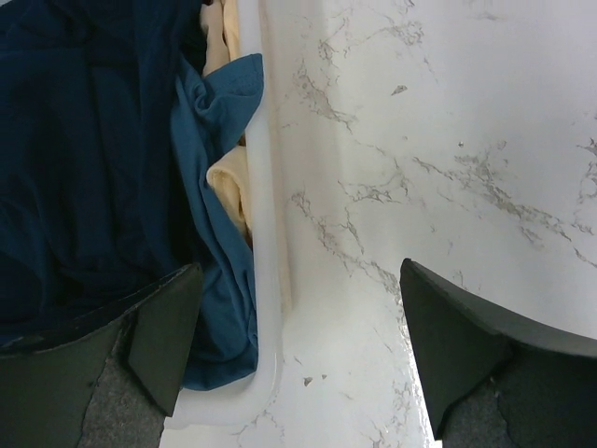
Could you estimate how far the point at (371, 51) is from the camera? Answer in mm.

282 mm

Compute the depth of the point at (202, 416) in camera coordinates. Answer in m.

0.199 m

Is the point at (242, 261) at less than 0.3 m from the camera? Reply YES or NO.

YES

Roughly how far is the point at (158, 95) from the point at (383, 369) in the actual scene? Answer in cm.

23.1 cm

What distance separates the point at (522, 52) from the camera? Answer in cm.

24.3 cm

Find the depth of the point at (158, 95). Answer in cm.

19.1 cm

